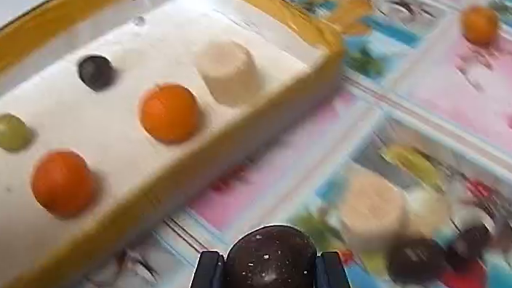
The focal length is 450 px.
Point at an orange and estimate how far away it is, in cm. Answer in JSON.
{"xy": [168, 114], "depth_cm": 24.5}
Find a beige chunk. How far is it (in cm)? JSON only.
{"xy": [225, 65], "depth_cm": 26.5}
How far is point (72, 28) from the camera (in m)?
0.316
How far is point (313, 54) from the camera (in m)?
0.287
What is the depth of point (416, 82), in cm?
29.0
